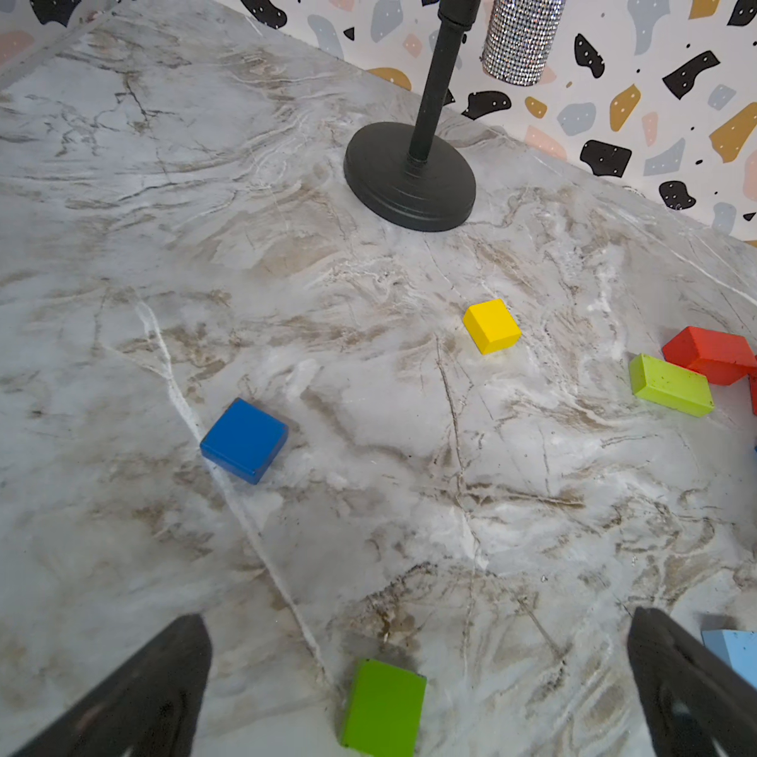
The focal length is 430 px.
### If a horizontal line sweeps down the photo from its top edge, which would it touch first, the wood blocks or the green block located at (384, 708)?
the wood blocks

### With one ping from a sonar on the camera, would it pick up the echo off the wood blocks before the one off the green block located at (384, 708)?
no

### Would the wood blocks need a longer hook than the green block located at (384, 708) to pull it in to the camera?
yes

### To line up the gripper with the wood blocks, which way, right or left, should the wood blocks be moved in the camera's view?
left

